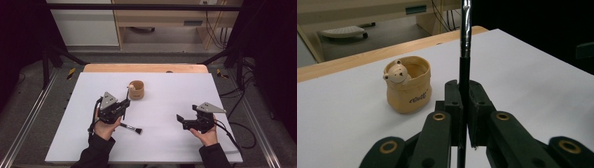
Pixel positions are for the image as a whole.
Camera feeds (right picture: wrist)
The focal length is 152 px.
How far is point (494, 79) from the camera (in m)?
0.370
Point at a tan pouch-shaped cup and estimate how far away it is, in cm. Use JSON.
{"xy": [408, 85], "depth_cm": 23.8}
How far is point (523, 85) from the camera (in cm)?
36.0
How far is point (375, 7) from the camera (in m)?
1.251
